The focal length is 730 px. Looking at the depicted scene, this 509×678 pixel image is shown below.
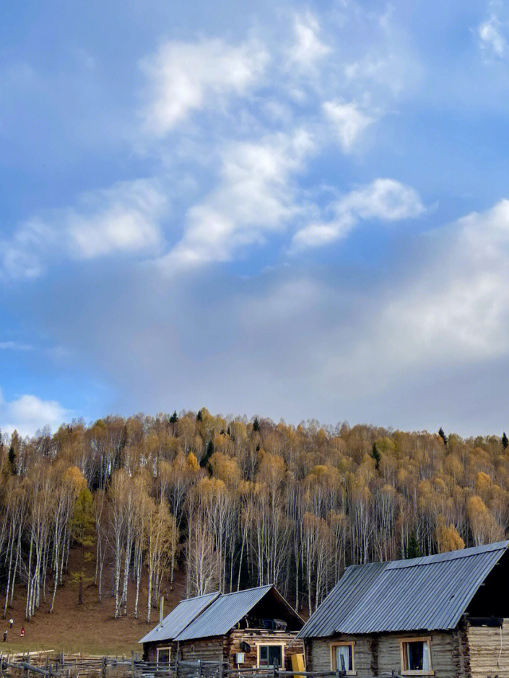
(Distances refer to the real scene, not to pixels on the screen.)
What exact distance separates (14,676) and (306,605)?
55858 millimetres

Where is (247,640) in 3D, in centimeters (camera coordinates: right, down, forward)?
(-39, 1622, 3785)

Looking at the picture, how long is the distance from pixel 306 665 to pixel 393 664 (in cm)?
681

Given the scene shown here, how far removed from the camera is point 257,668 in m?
30.7

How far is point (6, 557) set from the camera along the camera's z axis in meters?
76.1

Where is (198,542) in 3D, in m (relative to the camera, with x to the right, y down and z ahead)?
(-5.35, 19.84, 69.33)

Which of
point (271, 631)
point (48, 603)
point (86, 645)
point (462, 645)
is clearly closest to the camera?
point (462, 645)

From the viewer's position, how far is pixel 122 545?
3094 inches

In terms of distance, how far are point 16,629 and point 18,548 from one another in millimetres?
12807

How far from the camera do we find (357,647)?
2939 cm

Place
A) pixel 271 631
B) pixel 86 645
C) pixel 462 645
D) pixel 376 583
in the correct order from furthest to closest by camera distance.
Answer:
pixel 86 645 > pixel 271 631 > pixel 376 583 > pixel 462 645

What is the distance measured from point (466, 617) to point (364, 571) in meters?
8.86

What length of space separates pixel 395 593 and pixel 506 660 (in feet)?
17.6

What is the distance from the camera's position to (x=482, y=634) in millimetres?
25728

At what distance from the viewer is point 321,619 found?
3247cm

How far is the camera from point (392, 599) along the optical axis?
97.1ft

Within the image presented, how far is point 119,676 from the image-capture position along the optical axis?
38.5m

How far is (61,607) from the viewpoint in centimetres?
6905

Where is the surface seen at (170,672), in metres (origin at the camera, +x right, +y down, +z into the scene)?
(-4.59, 18.19, 38.53)

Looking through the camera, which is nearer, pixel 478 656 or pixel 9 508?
pixel 478 656

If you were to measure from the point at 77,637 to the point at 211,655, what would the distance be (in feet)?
83.2

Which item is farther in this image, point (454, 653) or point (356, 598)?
point (356, 598)

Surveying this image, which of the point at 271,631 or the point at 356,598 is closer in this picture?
the point at 356,598
